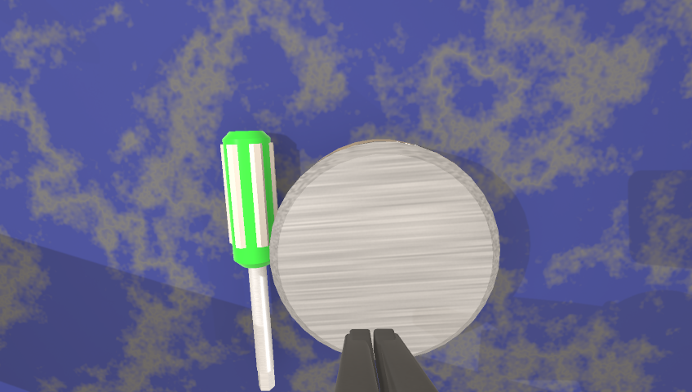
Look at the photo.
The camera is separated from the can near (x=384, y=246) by 4.9 in.
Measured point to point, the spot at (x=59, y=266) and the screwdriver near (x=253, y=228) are 4.2 in apart.
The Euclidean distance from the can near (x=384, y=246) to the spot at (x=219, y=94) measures 3.8 in.
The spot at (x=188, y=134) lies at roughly 6.1 in from the camera.
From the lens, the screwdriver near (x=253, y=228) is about 5.6 in away.
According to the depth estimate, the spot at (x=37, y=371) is 7.1 in from the camera.
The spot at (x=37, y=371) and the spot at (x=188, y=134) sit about 5.9 in from each other.
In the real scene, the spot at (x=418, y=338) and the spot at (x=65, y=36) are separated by 7.5 in, point to point.
